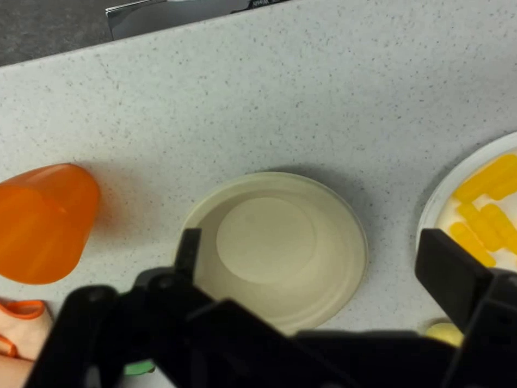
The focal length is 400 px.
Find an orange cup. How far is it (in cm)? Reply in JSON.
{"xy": [30, 214], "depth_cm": 26.1}
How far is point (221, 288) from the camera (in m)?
0.36
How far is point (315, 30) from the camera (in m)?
0.29
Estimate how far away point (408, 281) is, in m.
0.37
